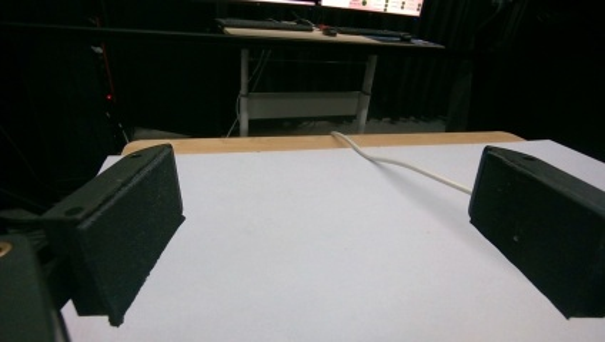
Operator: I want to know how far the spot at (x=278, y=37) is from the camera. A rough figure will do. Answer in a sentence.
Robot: In camera coordinates, the spot at (x=278, y=37) has a depth of 1.2m.
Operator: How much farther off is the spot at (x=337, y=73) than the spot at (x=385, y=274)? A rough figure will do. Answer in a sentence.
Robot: From the camera, the spot at (x=337, y=73) is more distant than the spot at (x=385, y=274) by 2.0m.
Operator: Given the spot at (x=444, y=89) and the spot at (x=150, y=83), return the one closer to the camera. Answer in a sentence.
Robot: Measured from the camera, the closer of the spot at (x=444, y=89) and the spot at (x=150, y=83) is the spot at (x=150, y=83).
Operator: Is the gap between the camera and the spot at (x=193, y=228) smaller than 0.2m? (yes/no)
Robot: No
